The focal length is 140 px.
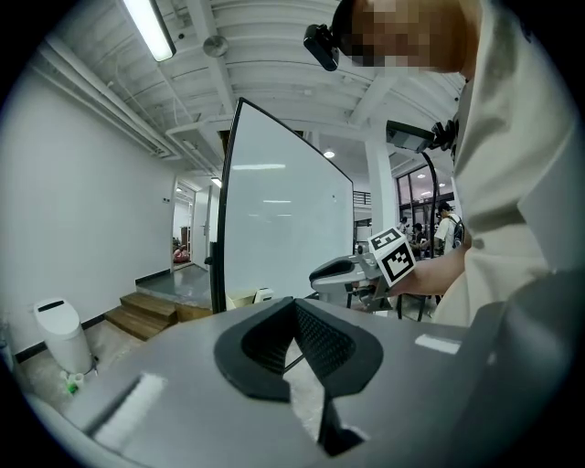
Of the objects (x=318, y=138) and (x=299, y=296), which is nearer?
(x=299, y=296)

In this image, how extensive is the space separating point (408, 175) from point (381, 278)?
346.85 inches

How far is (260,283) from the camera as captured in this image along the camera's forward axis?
493 mm

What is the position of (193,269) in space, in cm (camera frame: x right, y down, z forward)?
(-240.8, 91.2, 291.3)

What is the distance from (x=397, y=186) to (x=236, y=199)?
912.8 centimetres

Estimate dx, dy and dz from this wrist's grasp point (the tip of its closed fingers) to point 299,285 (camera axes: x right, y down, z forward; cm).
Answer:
(3.1, 21.3, 54.7)

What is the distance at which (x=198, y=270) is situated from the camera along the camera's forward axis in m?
2.890

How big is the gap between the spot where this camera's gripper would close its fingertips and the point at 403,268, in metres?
0.203

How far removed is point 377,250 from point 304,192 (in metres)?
0.545

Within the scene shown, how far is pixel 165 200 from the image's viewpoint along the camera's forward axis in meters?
2.198

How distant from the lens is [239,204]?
17.31 inches

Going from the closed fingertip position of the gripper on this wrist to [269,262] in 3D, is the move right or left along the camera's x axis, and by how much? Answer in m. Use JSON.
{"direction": "left", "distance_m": 0.095}

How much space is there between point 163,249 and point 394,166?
9255 mm

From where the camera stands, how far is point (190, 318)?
133.0 centimetres

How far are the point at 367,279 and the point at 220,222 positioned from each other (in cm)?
40.9

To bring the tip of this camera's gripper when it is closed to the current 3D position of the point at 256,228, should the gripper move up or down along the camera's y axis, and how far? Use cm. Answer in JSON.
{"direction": "up", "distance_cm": 6.5}

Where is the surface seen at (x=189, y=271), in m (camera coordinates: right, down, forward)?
(-2.361, 0.905, 2.717)

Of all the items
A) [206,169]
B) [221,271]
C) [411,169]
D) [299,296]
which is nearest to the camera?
[221,271]

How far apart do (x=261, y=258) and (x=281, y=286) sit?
171 millimetres

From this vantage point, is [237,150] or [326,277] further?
[237,150]

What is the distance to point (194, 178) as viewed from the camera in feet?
9.925

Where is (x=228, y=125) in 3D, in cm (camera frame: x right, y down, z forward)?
(-87.0, -146.4, 151.7)

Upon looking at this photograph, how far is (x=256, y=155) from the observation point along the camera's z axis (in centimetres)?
48.0

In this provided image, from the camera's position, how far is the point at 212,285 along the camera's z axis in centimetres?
37.1

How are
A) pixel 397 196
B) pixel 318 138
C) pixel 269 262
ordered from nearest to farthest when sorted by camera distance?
pixel 269 262 < pixel 318 138 < pixel 397 196

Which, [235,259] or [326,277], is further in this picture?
[235,259]

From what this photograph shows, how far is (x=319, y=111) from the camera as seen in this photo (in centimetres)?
152.1
